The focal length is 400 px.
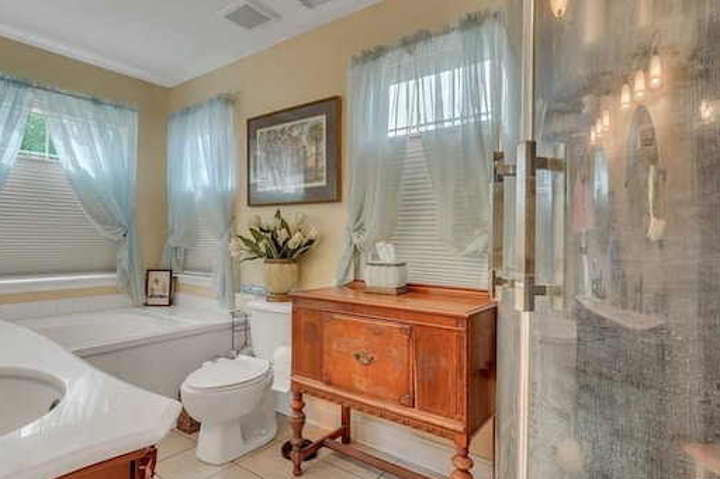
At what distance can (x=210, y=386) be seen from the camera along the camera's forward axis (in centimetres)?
190

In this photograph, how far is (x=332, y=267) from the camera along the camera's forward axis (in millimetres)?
2424

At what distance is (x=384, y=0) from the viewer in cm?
223

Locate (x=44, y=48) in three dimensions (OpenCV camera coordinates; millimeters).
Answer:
(-2229, -1348, 2662)

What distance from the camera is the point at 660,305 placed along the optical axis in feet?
2.50

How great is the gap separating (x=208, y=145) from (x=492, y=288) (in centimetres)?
257

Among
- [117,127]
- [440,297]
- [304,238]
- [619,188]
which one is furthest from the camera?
[117,127]

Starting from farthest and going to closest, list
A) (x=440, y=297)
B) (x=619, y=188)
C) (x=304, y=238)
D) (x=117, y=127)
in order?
(x=117, y=127)
(x=304, y=238)
(x=440, y=297)
(x=619, y=188)

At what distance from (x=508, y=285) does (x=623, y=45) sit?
53 cm

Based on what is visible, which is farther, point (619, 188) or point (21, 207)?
point (21, 207)

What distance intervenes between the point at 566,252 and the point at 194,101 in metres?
3.20

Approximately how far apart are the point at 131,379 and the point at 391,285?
1.66 m

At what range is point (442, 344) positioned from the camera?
1.51 metres

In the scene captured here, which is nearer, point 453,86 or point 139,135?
point 453,86

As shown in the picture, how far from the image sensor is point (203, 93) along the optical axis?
316cm

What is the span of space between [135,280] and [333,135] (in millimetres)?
2081

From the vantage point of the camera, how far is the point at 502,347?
1.18m

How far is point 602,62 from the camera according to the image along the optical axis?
0.81 meters

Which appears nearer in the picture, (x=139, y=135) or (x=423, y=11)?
(x=423, y=11)

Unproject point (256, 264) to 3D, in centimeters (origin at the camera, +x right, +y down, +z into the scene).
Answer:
(-75, 18, 282)

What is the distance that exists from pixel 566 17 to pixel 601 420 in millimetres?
812

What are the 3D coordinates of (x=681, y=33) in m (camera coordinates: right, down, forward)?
(0.55, -0.36, 0.74)

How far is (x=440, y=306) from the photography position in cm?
159
